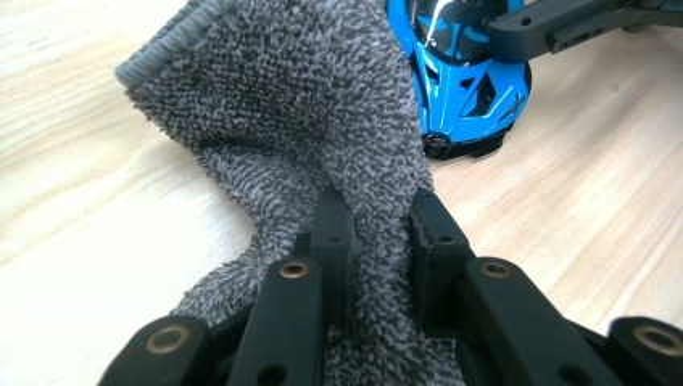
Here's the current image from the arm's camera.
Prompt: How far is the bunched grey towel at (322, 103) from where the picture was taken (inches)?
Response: 3 in

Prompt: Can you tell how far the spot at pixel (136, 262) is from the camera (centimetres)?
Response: 11 cm

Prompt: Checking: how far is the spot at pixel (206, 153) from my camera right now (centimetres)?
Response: 11 cm

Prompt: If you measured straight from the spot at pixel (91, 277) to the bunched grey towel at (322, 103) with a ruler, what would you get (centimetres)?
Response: 9 cm

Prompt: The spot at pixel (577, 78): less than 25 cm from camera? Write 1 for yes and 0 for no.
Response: 1

